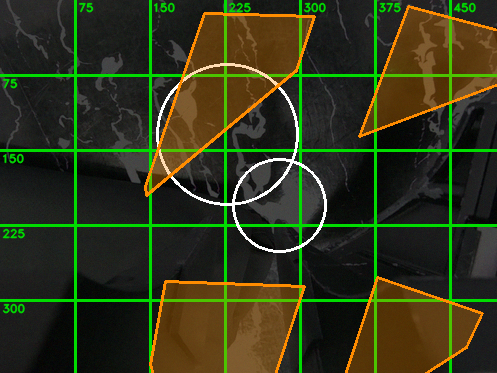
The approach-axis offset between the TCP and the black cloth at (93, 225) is 1.7 centimetres.
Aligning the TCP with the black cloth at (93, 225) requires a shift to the left.
